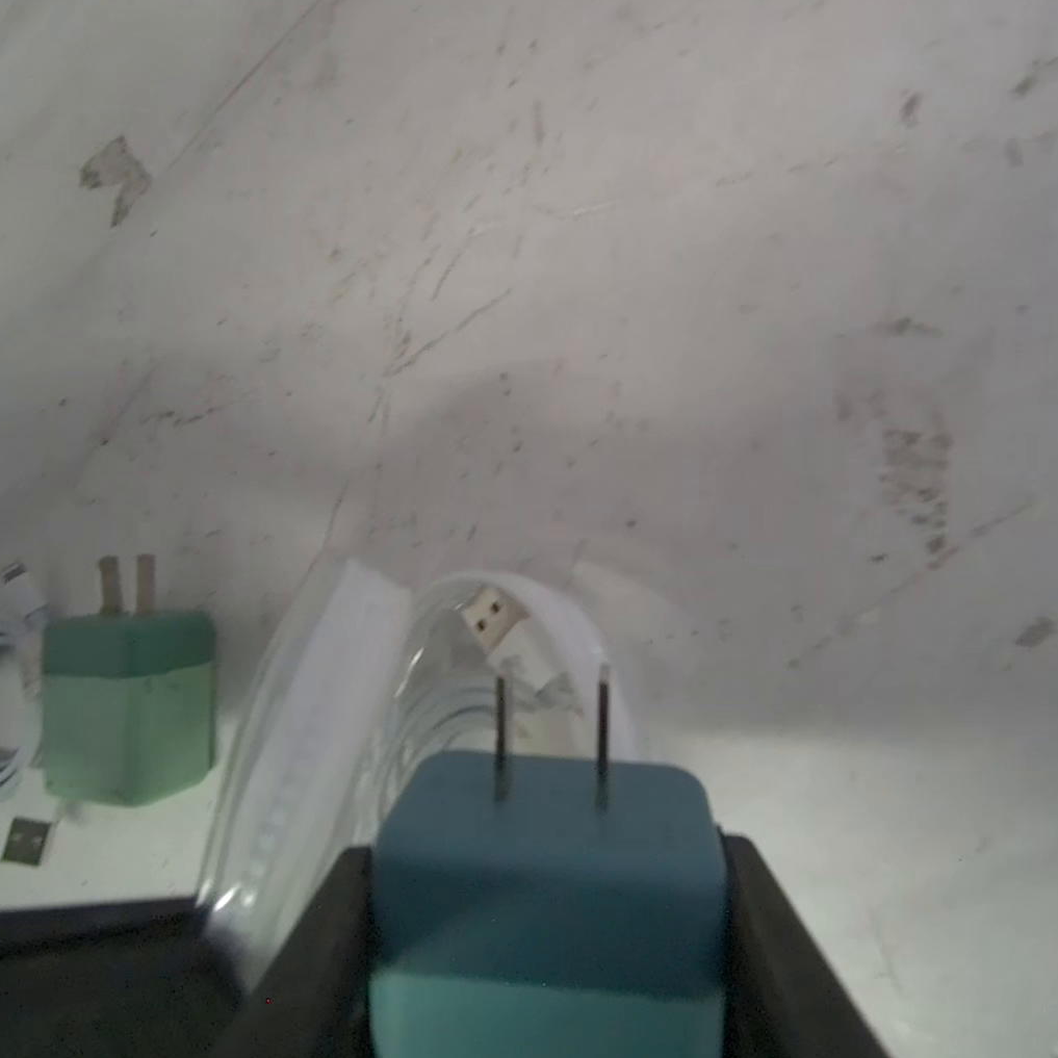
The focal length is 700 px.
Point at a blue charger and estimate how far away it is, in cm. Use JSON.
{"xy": [545, 879], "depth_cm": 7.7}
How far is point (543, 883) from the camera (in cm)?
7.7
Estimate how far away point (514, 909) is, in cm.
7.7
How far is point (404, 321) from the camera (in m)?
0.19
